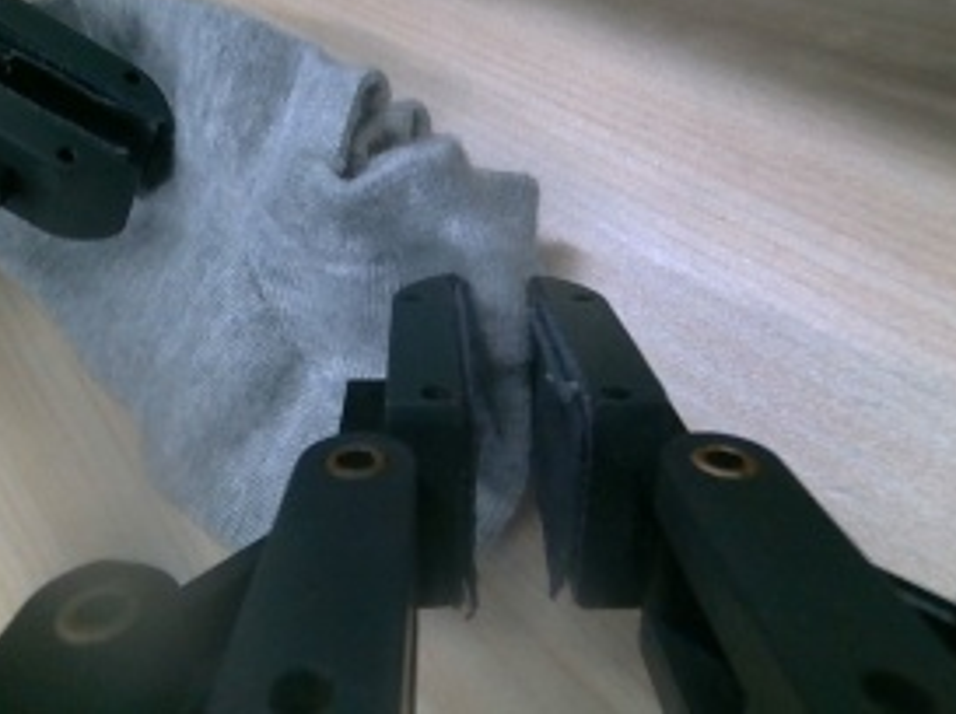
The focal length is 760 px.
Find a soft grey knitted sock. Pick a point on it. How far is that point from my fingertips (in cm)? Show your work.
Where the fingertips would meet: at (485, 335), depth ≈ 11.2 cm
Soft grey knitted sock: at (320, 204), depth ≈ 10.9 cm
Ahead = object depth − fingertip depth = 10.9 − 11.2 = -0.3 cm
Right of the fingertips ≈ -2.4 cm
Down from the fingertips ≈ -1.9 cm
Straight-line distance = √(ahead² + right² + down²) = √((-0.3)² + (-2.4)² + (-1.9)²) = 3.1 cm
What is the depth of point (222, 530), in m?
0.110
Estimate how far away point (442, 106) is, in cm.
14.7
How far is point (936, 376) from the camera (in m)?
0.096
